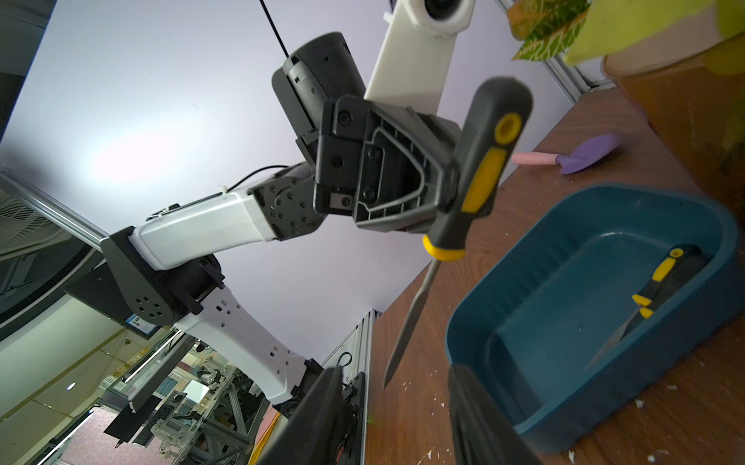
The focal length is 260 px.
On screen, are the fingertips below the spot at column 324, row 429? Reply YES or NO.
NO

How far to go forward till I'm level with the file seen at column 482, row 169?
2.8cm

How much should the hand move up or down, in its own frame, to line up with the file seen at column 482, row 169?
up 6.6cm

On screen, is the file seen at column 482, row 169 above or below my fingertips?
above

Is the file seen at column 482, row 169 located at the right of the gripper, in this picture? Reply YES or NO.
YES

